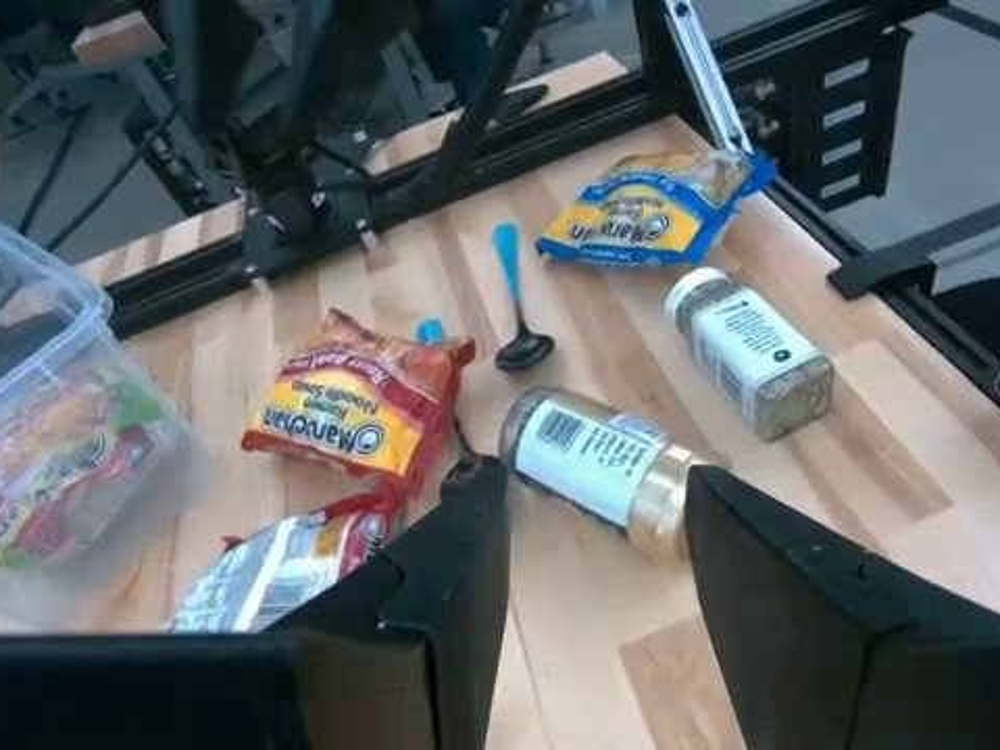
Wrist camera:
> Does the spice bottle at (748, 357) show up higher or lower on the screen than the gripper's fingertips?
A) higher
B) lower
A)
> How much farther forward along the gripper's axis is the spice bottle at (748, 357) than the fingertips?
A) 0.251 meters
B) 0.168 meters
A)
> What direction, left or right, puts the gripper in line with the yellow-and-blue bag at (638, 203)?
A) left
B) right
B)
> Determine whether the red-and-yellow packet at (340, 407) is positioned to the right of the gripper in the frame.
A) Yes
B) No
B)
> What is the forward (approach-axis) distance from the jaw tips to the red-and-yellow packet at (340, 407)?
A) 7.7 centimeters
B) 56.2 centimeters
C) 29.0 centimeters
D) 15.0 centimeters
C)
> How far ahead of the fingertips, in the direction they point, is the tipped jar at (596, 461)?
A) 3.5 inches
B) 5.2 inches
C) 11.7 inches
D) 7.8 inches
D)
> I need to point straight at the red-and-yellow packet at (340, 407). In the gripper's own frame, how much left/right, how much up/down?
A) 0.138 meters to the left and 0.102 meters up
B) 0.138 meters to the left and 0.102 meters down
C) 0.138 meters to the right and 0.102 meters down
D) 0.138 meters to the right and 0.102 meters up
B)
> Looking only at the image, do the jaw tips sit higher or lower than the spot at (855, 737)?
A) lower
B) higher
B)
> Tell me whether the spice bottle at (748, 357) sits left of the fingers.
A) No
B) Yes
A)
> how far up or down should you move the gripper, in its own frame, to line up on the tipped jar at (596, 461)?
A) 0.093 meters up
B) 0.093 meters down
B)
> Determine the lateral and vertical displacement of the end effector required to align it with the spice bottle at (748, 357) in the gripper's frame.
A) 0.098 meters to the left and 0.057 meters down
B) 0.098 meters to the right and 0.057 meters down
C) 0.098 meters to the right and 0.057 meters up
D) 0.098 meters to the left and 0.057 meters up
B)
